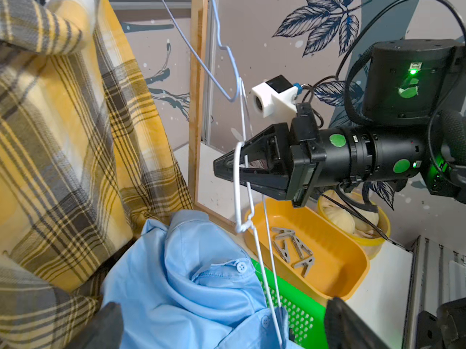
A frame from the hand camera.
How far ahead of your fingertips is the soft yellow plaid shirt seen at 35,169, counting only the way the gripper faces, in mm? Looks like 116 mm.
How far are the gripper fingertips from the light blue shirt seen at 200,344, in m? I estimate 0.226 m.
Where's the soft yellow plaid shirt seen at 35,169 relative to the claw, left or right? That's left.
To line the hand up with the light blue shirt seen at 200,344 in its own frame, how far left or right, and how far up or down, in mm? It's 22 mm left and 200 mm down in the gripper's frame.
